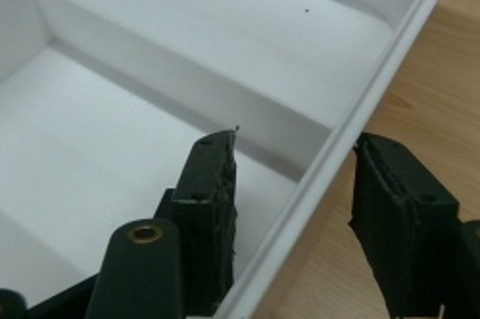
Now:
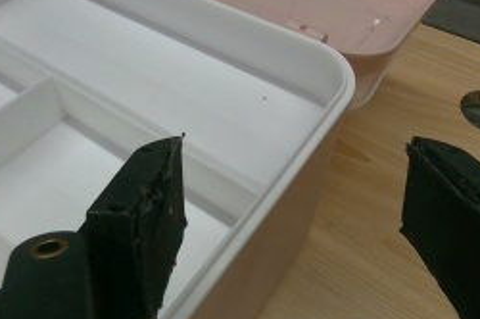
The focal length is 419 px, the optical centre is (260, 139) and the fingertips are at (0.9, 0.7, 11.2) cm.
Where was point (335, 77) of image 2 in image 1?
out of view
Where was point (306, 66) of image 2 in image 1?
out of view
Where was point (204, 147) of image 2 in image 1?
[241, 77]
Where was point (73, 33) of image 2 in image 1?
out of view
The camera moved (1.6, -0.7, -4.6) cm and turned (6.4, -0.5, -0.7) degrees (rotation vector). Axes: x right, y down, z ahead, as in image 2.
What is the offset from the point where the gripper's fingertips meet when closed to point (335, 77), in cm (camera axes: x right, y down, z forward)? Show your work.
In image 1: out of view, so can't triangulate
Depth by eye ≈ 17.6 cm
Right of the camera = (x - centre x) × depth / focal length = (335 - 260) × 17.6 / 419 = 3.2 cm
Down from the camera = (y - centre y) × depth / focal length = (77 - 139) × 17.6 / 419 = -2.6 cm
Offset = (right, down, depth) - fingertips = (3.2, -2.6, 17.6) - (0.9, 0.7, 11.2) = (2.3, -3.3, 6.4) cm
Between the fingers? no
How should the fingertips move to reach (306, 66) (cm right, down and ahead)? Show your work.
In image 1: out of view, so can't triangulate
Depth by eye ≈ 18.6 cm
Right of the camera = (x - centre x) × depth / focal length = (306 - 260) × 18.6 / 419 = 2.0 cm
Down from the camera = (y - centre y) × depth / focal length = (66 - 139) × 18.6 / 419 = -3.2 cm
Offset = (right, down, depth) - fingertips = (2.0, -3.2, 18.6) - (0.9, 0.7, 11.2) = (1.1, -3.9, 7.4) cm
Between the fingers? no
